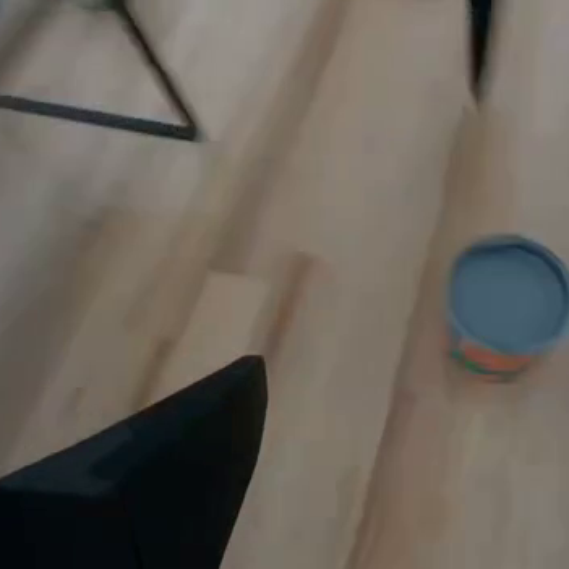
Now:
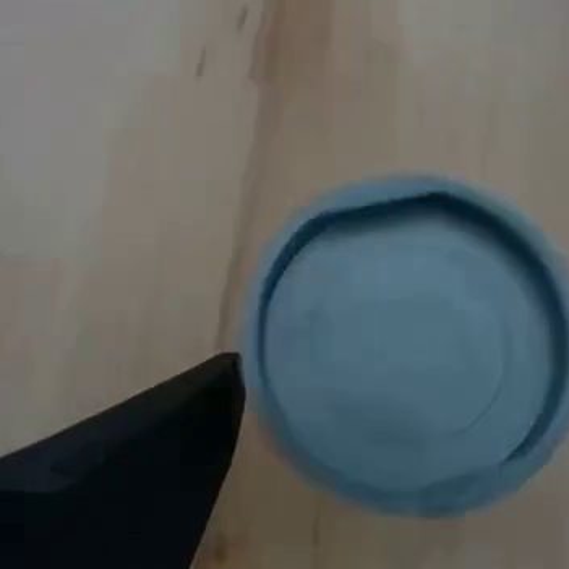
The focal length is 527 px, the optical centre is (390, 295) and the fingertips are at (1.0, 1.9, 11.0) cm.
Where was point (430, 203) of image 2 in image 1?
[516, 248]
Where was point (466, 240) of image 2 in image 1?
[531, 265]
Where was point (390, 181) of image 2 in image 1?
[502, 236]
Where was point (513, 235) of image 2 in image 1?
[553, 265]
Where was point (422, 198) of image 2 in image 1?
[513, 246]
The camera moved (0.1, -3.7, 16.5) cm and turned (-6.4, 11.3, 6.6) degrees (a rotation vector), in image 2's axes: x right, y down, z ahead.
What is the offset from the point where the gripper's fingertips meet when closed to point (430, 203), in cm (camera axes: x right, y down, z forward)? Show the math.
Match in image 1: (516, 248)
Lens distortion: small, but the point shifts too little to triangulate reliably
Estimated depth ≈ 10.6 cm
Right of the camera = (x − centre x) × depth ÷ focal length = (430 − 390) × 10.6 ÷ 527 = 0.8 cm
Down from the camera = (y − centre y) × depth ÷ focal length = (203 − 295) × 10.6 ÷ 527 = -1.9 cm
Offset = (right, down, depth) − fingertips = (0.8, -1.9, 10.6) − (1.0, 1.9, 11.0) = (-0.2, -3.8, -0.4) cm
Between the fingers? no
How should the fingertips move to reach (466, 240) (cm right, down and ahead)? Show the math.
Match in image 1: (531, 265)
Lens distortion: too large to triangulate
Estimated depth ≈ 10.6 cm
Right of the camera = (x − centre x) × depth ÷ focal length = (466 − 390) × 10.6 ÷ 527 = 1.5 cm
Down from the camera = (y − centre y) × depth ÷ focal length = (240 − 295) × 10.6 ÷ 527 = -1.1 cm
Offset = (right, down, depth) − fingertips = (1.5, -1.1, 10.6) − (1.0, 1.9, 11.0) = (0.5, -3.0, -0.4) cm
Between the fingers? no
